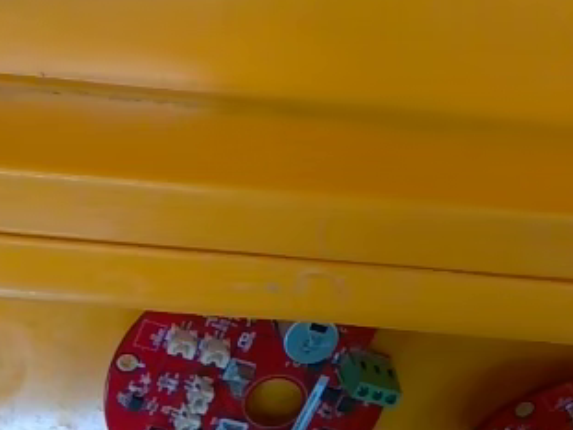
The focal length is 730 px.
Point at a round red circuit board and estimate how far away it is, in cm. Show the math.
Position in the image: (174, 377)
Edges: (105, 401), (377, 422)
Span in the image = √((377 - 105)² + (422 - 401)²) = 273 px
Actual span ≈ 9.0 cm
Distance from the camera = focal length × actual span / span in the image = 730 × 9.0 / 273 = 24.1 cm
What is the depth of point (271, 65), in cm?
20.9
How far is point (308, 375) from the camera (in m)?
0.234
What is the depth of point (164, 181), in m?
0.153
